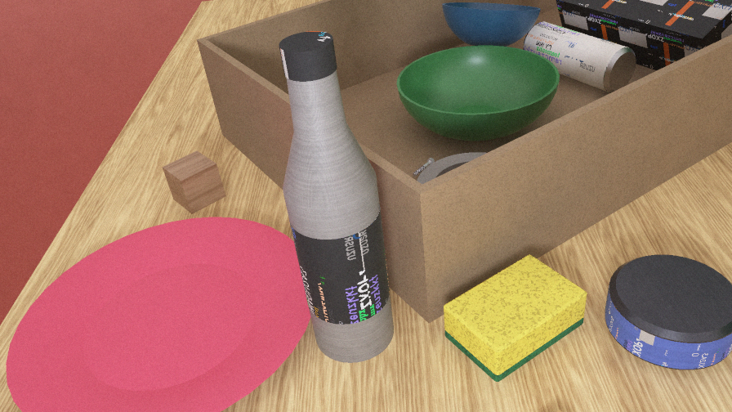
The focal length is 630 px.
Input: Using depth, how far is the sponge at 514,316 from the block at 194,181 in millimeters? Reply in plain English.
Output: A straight line from the sponge at 514,316 to the block at 194,181 would be 344 mm long.
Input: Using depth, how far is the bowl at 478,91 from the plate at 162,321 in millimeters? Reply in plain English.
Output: A straight line from the bowl at 478,91 to the plate at 162,321 would be 450 mm long.
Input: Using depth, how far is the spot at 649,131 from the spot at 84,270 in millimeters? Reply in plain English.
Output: A straight line from the spot at 649,131 to the spot at 84,270 would be 502 mm long.
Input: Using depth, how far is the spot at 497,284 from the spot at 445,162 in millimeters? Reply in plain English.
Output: A straight line from the spot at 497,284 to the spot at 445,162 would be 181 mm long.
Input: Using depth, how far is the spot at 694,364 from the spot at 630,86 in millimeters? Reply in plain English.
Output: A straight line from the spot at 694,364 to the spot at 630,86 would be 216 mm long.
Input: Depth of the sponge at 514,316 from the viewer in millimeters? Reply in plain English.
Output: In camera coordinates, the sponge at 514,316 has a depth of 433 mm.
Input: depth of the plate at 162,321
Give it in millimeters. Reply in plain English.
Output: From the lens, the plate at 162,321 is about 507 mm away.
